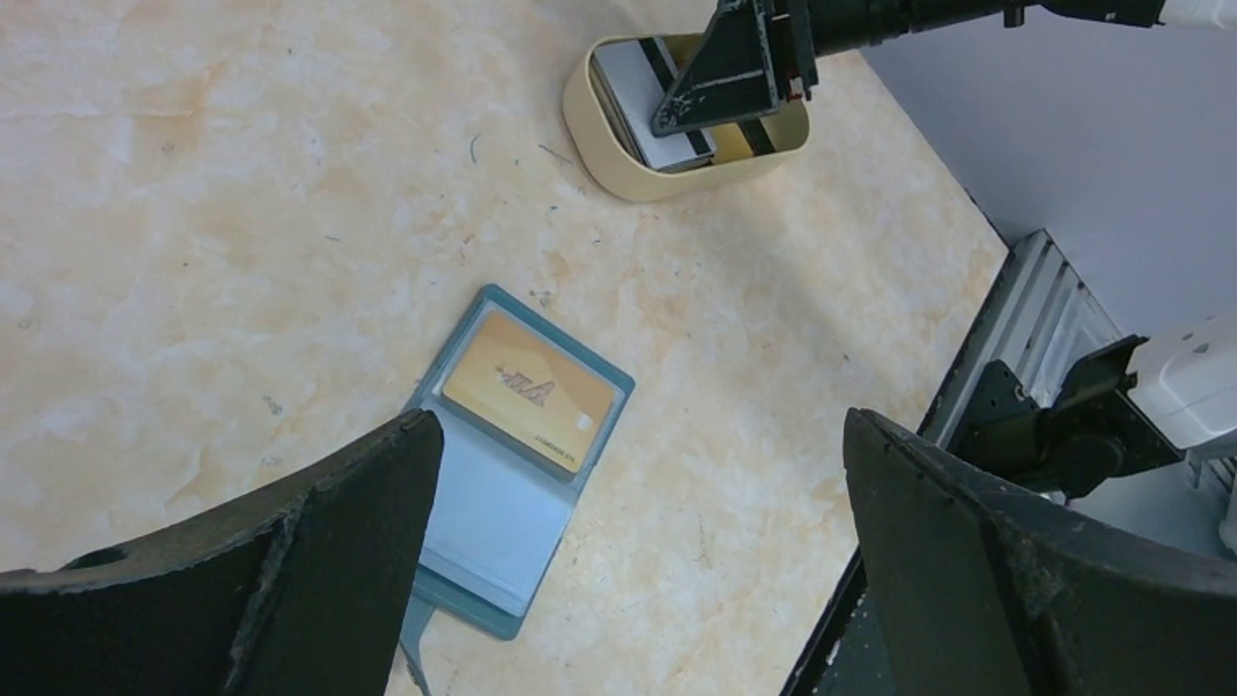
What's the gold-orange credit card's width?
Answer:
2 inches
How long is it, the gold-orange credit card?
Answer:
3 inches
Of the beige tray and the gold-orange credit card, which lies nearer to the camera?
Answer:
the gold-orange credit card
